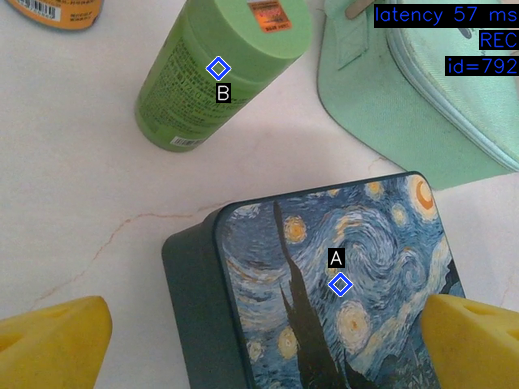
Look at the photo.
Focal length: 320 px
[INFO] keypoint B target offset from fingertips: 1.9 centimetres left, then 6.2 centimetres up, then 6.7 centimetres forward
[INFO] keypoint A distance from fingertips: 7.0 centimetres
